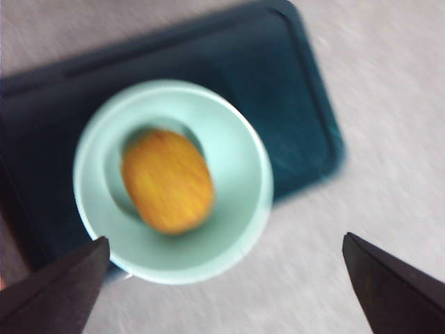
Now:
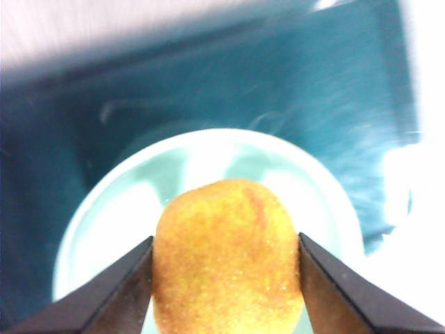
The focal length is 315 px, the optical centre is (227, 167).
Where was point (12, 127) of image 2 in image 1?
[48, 104]
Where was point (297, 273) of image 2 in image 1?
moved
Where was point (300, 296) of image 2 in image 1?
moved
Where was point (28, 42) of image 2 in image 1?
[60, 47]
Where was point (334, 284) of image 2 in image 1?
on the gripper
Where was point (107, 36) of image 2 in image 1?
[113, 42]
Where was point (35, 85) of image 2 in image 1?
[65, 75]
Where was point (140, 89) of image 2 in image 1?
[136, 77]
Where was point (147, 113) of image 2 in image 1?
hidden
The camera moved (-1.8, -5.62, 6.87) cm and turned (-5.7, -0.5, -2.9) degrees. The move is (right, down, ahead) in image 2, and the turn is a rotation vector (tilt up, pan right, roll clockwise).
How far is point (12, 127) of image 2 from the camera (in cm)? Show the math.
In image 1: (48, 104)
Lens distortion: small
With the camera's turn undone = (48, 104) rotated by (5.7, 0.5, 2.9) degrees = (51, 62)
Parallax in y = 62 - 127 = -65 px
Pixels from centre = 62 - 167 = -105 px
Depth = (focal length × move down - pixels from centre × move ahead) / parallax = (315 × (-5.62) - (-105) × 6.87) / (-65) = (-1770.3 - (-721.35)) / (-65) = -1048.95 / (-65) = 16.1 cm
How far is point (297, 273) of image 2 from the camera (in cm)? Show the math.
In image 1: it moved, so can't triangulate
Estimated depth ≈ 10.8 cm
